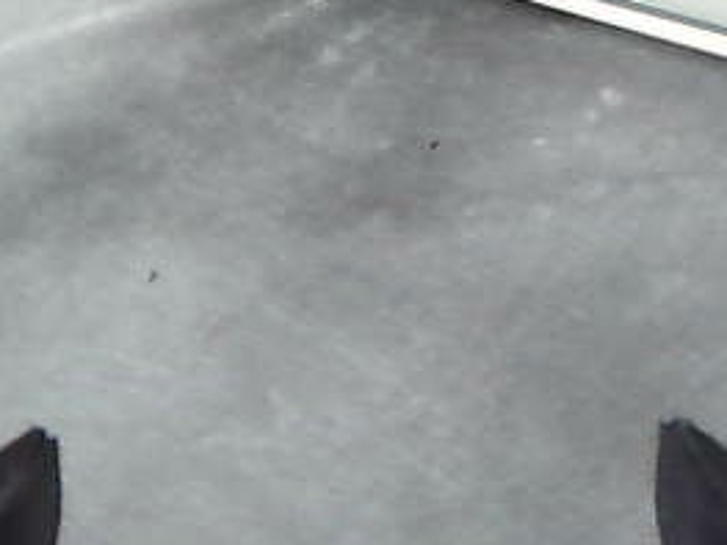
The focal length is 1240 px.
[INFO] the spot at pixel (357, 507) camera range: 40.2 cm.
[INFO] the spot at pixel (4, 524) or the spot at pixel (15, 394) farther away: The spot at pixel (15, 394).
[INFO] farther of the spot at pixel (579, 385) and the spot at pixel (20, 308): The spot at pixel (20, 308).
